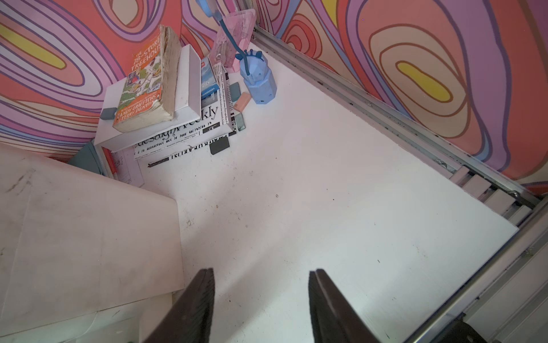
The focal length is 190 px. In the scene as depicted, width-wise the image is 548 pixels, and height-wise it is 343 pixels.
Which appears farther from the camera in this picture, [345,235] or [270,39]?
[270,39]

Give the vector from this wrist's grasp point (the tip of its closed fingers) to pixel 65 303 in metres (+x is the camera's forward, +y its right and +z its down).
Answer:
(0.104, -0.209, 0.078)

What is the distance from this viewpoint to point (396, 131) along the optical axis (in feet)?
1.17

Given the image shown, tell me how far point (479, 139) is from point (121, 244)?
55.5cm

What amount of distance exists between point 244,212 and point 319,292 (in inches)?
11.80

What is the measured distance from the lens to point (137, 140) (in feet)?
1.45

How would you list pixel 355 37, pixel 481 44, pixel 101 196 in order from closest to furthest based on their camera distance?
pixel 481 44, pixel 101 196, pixel 355 37

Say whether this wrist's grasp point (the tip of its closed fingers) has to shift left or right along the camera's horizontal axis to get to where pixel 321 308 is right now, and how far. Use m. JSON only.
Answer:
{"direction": "right", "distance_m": 0.023}

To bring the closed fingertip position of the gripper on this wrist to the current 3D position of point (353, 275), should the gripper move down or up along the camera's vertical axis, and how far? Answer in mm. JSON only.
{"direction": "down", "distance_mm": 95}

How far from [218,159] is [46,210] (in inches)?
10.51

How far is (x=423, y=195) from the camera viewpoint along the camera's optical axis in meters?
0.29

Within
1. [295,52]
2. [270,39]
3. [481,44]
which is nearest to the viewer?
[481,44]

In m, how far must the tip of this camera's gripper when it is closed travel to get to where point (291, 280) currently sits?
0.25

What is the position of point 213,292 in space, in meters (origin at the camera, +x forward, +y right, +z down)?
(0.101, -0.027, 0.059)

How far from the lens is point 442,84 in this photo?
0.28 m

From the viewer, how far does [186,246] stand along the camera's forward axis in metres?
0.39

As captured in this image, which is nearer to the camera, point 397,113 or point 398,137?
point 398,137

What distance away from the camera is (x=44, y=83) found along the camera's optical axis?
439 millimetres

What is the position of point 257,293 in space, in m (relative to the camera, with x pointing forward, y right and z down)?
(0.319, -0.011, 0.190)

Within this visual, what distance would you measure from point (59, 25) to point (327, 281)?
645 millimetres

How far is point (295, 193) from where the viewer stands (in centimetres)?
35.4

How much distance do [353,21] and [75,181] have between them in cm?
47.8

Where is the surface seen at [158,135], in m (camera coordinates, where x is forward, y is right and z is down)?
(0.461, -0.255, -0.081)

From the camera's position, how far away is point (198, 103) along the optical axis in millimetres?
415

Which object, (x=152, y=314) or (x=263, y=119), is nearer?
(x=152, y=314)

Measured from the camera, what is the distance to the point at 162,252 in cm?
34.4

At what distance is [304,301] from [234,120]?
36.1 centimetres
